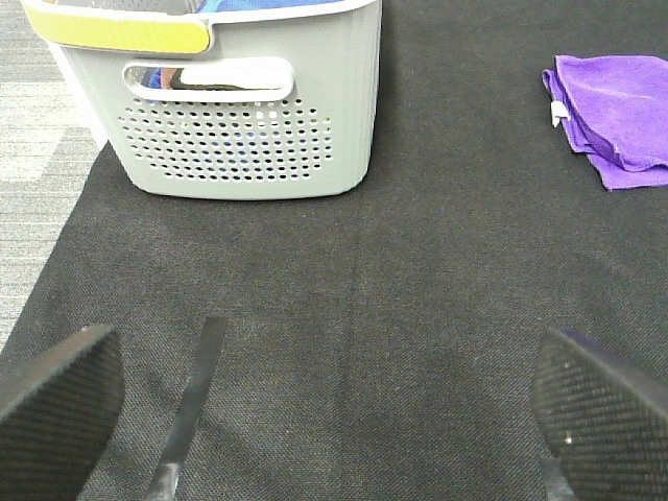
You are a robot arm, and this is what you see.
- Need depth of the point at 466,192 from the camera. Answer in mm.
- approximately 463 mm
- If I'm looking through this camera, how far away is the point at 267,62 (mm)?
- approximately 349 mm
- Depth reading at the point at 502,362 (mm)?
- approximately 362 mm
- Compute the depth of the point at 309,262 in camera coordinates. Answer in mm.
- approximately 425 mm
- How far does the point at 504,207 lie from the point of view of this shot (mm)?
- approximately 451 mm
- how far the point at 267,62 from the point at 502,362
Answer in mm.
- approximately 263 mm
